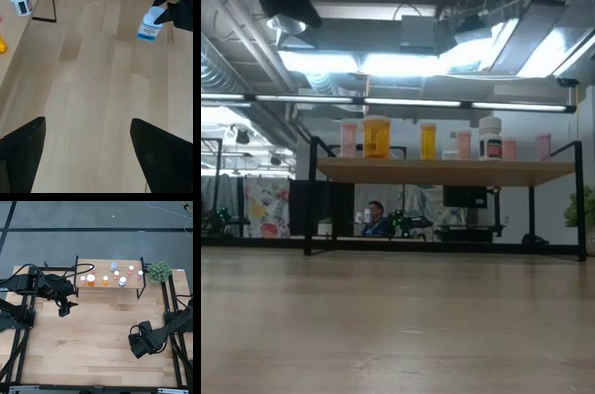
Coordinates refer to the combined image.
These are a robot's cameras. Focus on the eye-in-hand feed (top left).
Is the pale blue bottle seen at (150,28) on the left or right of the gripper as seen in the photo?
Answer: Right
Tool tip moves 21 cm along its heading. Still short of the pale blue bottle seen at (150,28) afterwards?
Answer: Yes
